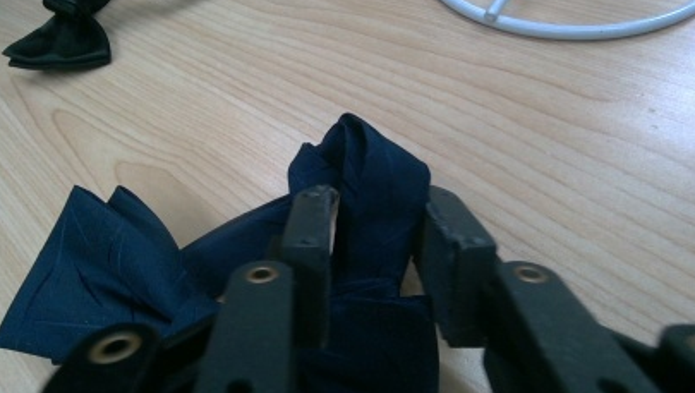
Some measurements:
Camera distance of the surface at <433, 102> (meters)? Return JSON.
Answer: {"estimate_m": 0.148}
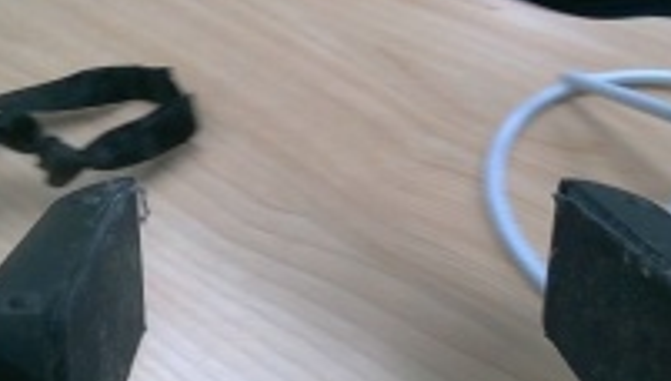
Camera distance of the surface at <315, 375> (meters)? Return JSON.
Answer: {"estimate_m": 0.200}
